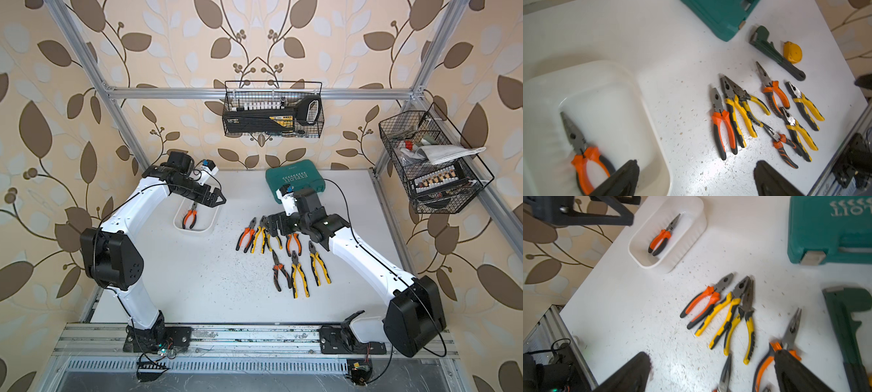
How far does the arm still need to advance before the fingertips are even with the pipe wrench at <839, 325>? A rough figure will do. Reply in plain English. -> The approach-axis offset between the TCP and the pipe wrench at <839, 325> is 107 mm.
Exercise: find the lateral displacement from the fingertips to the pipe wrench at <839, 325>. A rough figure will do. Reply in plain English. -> The left/right gap between the gripper fingers and the pipe wrench at <839, 325> measures 219 mm right.
